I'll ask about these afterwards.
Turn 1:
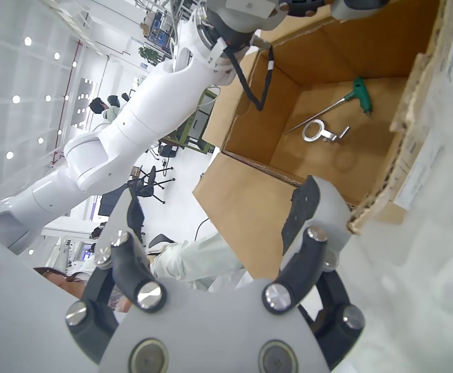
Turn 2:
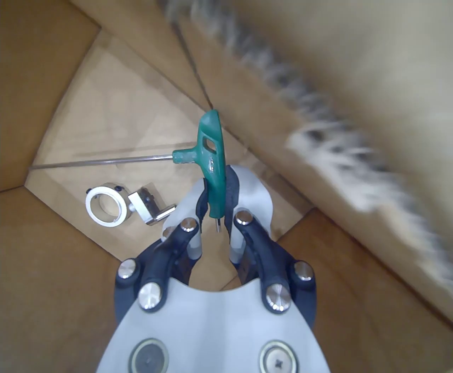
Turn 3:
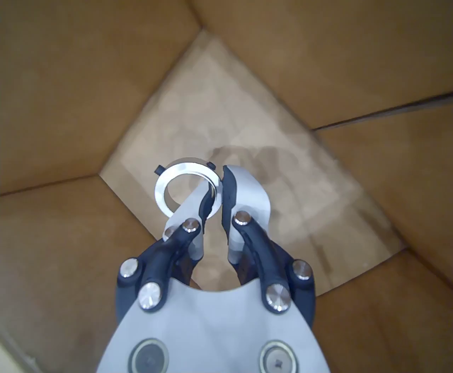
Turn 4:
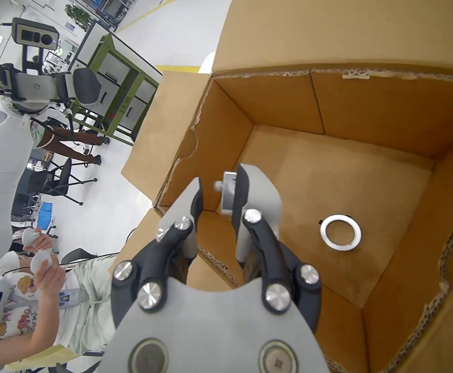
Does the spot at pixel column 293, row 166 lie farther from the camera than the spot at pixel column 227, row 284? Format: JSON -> {"value": true}
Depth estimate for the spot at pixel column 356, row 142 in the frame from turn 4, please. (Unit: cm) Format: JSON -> {"value_cm": 24.9}
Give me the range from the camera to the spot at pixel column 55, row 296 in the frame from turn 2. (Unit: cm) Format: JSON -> {"value_cm": 14.2}
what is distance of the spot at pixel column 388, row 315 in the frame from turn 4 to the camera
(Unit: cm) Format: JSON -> {"value_cm": 13.8}
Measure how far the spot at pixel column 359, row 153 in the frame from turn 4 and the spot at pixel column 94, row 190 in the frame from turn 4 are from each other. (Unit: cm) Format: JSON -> {"value_cm": 302.6}
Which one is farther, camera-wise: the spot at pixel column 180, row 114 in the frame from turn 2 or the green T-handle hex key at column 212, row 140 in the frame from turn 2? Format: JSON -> {"value": "spot at pixel column 180, row 114 in the frame from turn 2"}
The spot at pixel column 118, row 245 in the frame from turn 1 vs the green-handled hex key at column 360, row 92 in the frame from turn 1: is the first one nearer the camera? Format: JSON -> {"value": true}
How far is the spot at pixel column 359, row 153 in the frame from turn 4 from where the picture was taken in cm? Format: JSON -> {"value_cm": 24.4}
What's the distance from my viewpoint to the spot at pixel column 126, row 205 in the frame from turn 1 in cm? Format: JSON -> {"value_cm": 9.8}
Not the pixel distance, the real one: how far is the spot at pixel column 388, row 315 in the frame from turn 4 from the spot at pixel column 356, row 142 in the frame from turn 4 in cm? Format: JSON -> {"value_cm": 22.2}
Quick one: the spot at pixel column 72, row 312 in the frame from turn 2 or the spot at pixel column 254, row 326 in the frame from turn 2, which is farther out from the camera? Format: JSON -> {"value": "spot at pixel column 72, row 312 in the frame from turn 2"}
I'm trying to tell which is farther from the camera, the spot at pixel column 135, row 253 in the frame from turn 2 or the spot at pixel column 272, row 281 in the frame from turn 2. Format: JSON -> {"value": "spot at pixel column 135, row 253 in the frame from turn 2"}
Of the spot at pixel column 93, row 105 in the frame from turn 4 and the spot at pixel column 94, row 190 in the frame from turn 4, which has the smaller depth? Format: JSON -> {"value": "spot at pixel column 93, row 105 in the frame from turn 4"}
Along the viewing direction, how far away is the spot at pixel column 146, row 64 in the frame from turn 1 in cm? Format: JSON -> {"value_cm": 539.5}
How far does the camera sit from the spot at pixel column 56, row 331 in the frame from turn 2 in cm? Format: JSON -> {"value_cm": 12.3}
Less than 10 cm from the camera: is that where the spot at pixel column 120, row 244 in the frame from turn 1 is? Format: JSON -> {"value": true}
